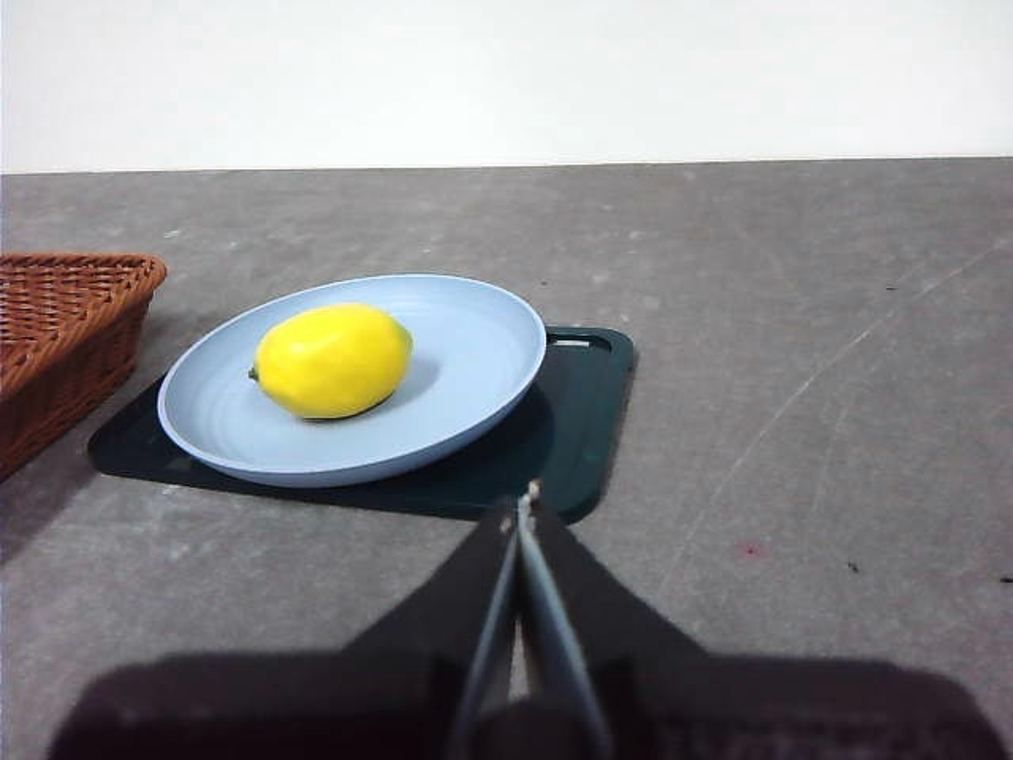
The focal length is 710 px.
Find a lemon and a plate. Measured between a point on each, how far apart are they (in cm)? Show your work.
Lemon: pixel (328, 363), depth ≈ 33.8 cm
Plate: pixel (477, 336), depth ≈ 41.5 cm
Difference across the image ≈ 6.8 cm
Depth difference = 41.5 - 33.8 = 7.7 cm
Distance = √(difference across the image² + depth difference²) = √(6.8² + 7.7²) = 10.3 cm
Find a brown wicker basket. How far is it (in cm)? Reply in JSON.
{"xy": [48, 372], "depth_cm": 35.6}
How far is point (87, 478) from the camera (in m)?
0.358
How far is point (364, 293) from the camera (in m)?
0.452
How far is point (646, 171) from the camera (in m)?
0.705
